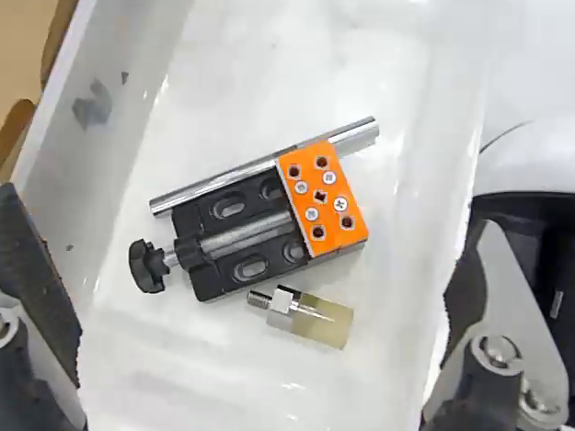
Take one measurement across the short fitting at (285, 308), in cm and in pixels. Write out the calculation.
True span ≈ 6.5 cm
Opposite edges: (246, 295), (350, 330)
Apparent span = sqrt((350 - 246)^2 + (330 - 295)^2) = 110 px
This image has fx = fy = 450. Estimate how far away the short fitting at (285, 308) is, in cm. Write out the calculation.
Distance = focal length * true span / apparent span = 450 * 6.5 / 110 = 26.6 cm
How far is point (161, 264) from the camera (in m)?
0.266
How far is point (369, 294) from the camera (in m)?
0.264
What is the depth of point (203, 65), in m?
0.308
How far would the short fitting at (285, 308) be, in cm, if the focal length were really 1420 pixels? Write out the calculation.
Distance = focal length * true span / apparent span = 1420 * 6.5 / 110 = 83.9 cm
